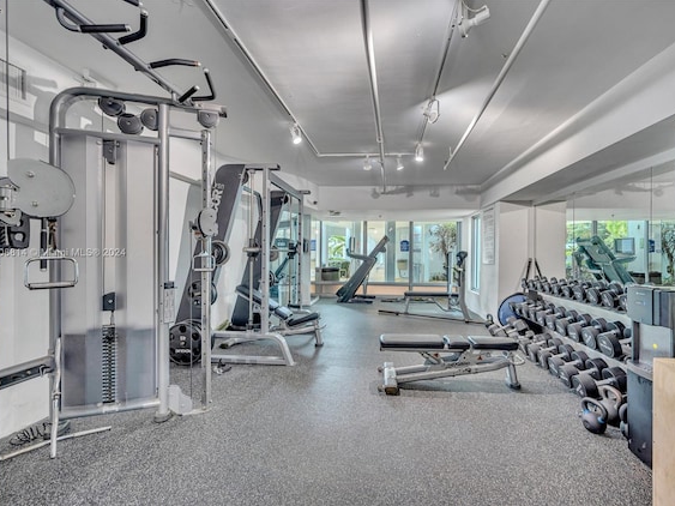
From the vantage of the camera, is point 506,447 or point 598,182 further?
point 598,182

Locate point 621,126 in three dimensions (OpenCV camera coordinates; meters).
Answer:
(2.29, -1.02, 2.38)

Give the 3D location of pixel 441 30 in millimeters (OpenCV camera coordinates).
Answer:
(633, -1334, 1845)

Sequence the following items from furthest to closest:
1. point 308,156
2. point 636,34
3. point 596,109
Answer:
point 308,156 > point 596,109 > point 636,34

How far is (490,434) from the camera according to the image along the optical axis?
208 centimetres

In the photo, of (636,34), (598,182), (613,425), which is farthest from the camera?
(598,182)

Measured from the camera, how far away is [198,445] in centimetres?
205

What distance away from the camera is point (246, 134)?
3.84 meters

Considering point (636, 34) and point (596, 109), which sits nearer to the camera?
point (636, 34)

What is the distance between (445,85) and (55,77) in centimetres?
296

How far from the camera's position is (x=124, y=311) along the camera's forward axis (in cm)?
230

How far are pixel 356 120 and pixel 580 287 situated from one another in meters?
3.21

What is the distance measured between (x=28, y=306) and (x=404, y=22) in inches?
123

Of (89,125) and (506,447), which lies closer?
(506,447)

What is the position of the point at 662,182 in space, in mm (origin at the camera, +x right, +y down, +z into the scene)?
(3105, -669, 2795)

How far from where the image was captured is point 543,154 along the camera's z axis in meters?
3.70

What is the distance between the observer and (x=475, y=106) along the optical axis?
2.79m

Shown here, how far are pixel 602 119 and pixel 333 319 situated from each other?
4.80 metres

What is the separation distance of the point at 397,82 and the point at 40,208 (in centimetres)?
238

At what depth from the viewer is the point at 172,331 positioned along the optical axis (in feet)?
11.3

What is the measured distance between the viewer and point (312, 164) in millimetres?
5198

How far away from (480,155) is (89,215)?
435cm

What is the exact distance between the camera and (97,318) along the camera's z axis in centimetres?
225
